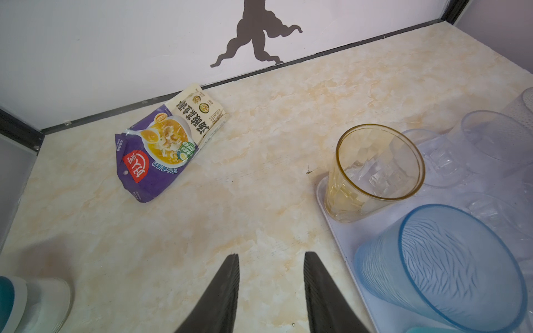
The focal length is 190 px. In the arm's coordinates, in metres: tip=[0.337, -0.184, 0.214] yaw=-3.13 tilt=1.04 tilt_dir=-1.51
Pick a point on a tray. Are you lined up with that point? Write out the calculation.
Tray: pixel (340, 231)
Going straight down, the gripper lands at: (279, 279)
Offset right in the image ≈ 0.096 m
Offset up in the image ≈ 0.059 m
Image right, in the arm's axes = (cos(yaw), sin(yaw)) = (cos(-3.13), sin(-3.13)) = (-1.000, -0.012)
Image up, in the arm's axes = (-sin(yaw), cos(yaw)) = (0.012, -1.000)
Move = offset right · image right + offset up · image up = 0.096 · (-1.000, -0.012) + 0.059 · (0.012, -1.000) = (-0.095, -0.060) m
Target = tip + move = (0.337, -0.184) + (-0.095, -0.060) = (0.242, -0.244) m
Length of the move = √((-0.095)² + (-0.060)²) = 0.112 m
Lined up (within 0.02 m)? 0.112 ≥ 0.02, so no
